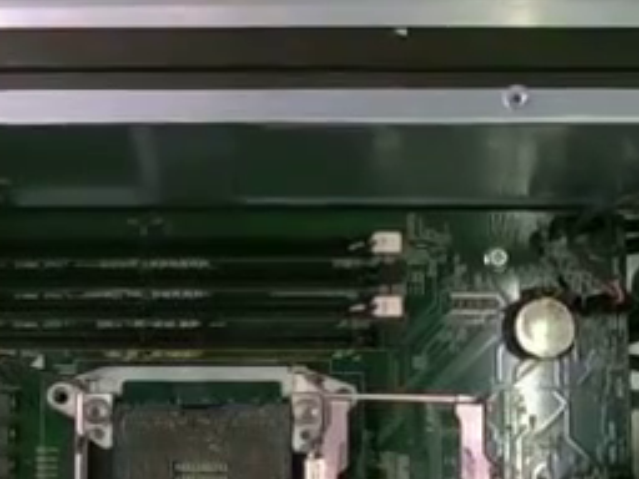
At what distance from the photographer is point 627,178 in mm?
312

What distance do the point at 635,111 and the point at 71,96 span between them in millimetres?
106

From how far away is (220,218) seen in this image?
13.13 inches

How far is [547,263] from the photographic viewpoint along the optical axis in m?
0.349

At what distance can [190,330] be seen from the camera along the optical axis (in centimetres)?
32.8

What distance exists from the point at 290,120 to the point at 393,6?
0.635 feet

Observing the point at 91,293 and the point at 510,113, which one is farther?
the point at 91,293

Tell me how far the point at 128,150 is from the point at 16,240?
0.079 m

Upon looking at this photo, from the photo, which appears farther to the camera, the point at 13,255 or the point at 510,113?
the point at 13,255

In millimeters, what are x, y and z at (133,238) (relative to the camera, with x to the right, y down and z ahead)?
(-63, -1, 329)

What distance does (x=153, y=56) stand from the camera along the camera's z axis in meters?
0.187

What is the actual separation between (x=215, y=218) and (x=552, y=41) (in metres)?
0.160

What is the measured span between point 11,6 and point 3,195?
0.075m

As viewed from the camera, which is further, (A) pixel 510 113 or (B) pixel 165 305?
(B) pixel 165 305

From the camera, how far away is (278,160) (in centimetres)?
27.9

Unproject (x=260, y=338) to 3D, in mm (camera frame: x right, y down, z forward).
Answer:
(-20, 33, 330)

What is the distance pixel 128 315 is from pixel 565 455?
0.500 feet

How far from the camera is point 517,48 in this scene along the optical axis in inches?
7.73

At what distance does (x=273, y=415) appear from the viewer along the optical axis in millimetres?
325

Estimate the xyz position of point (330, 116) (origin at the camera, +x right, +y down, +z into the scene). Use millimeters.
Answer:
(2, -23, 191)

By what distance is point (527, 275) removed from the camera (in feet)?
1.141
